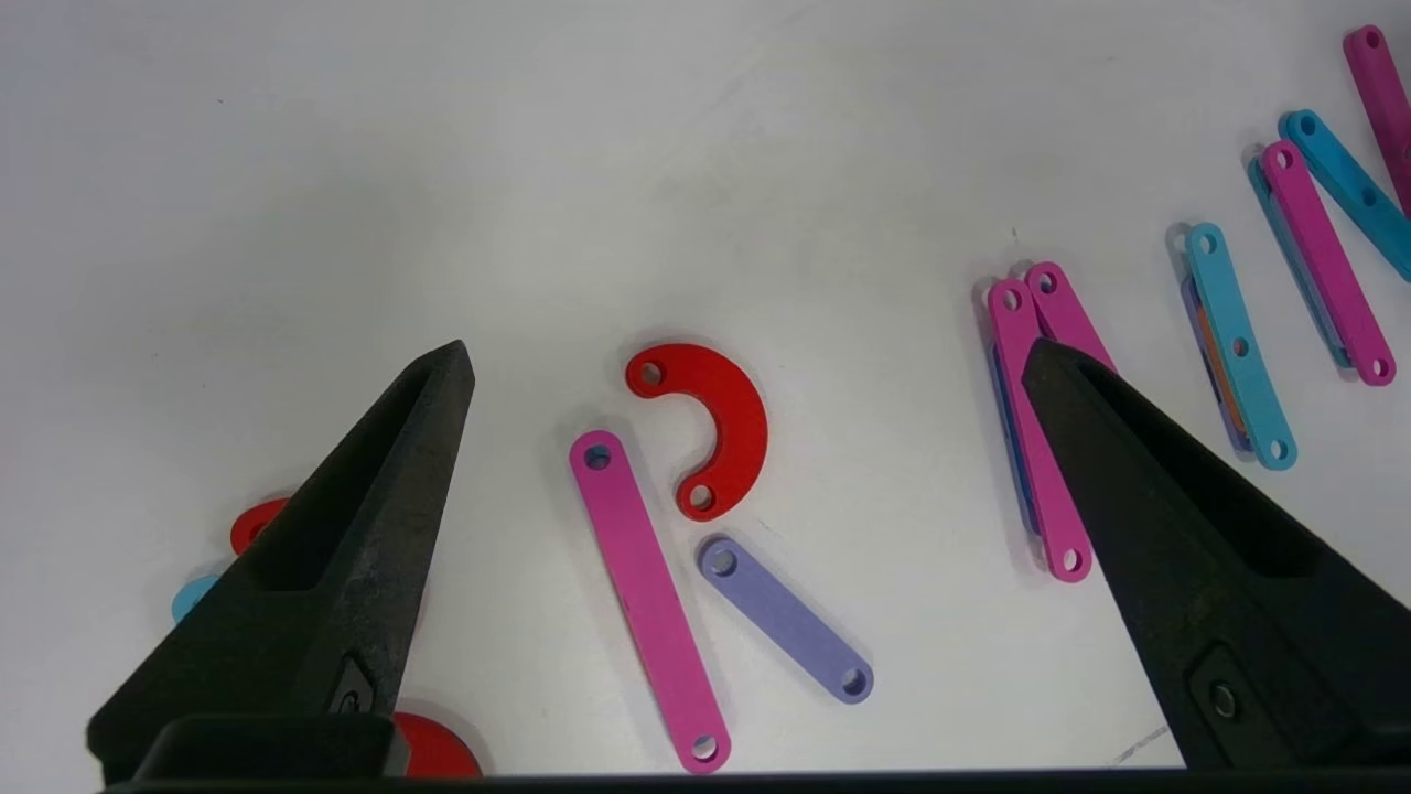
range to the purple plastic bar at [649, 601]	25.7 cm
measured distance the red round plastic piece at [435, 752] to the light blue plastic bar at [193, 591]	9.4 cm
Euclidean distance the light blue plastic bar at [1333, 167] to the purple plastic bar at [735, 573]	36.1 cm
